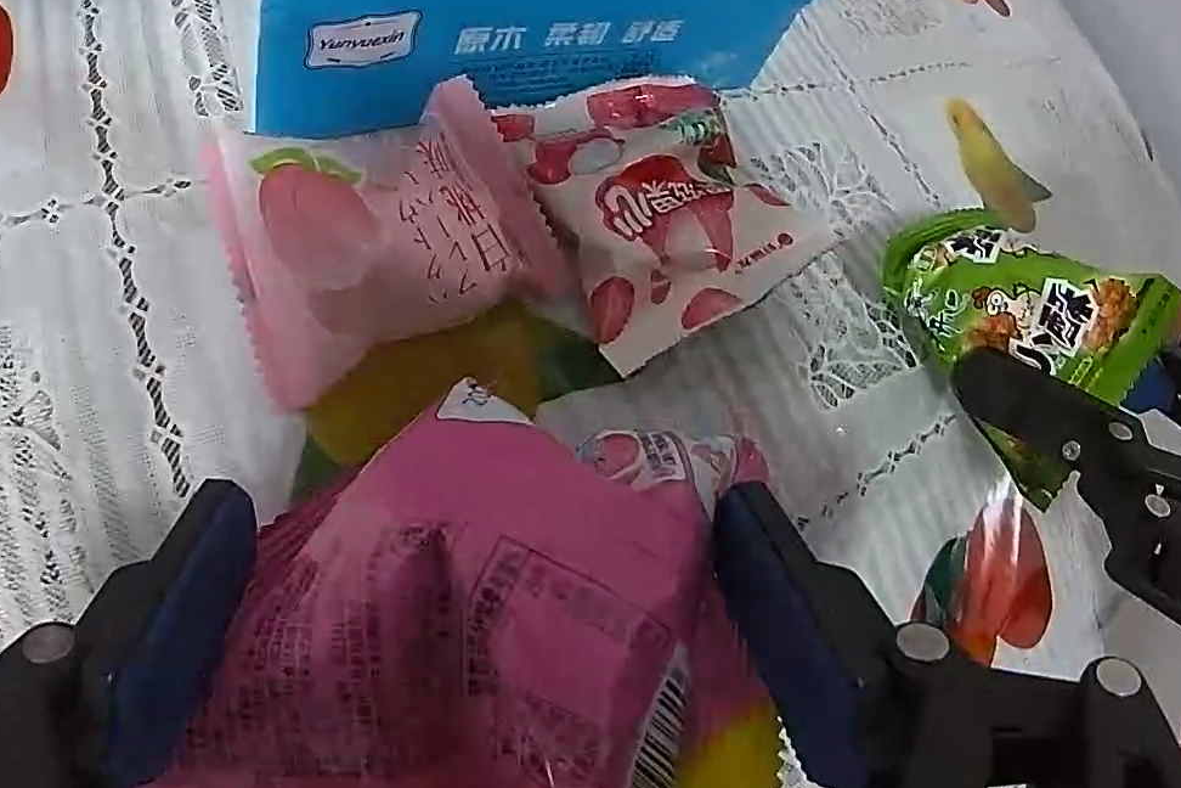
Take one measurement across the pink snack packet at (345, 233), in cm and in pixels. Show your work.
Physical size ≈ 6.2 cm
Opposite edges: (236, 283), (509, 159)
Size in the image = √((509 - 236)² + (283 - 159)²) = 300 px
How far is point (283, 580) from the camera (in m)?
0.098
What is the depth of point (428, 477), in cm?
10.2
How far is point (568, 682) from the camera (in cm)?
8.7
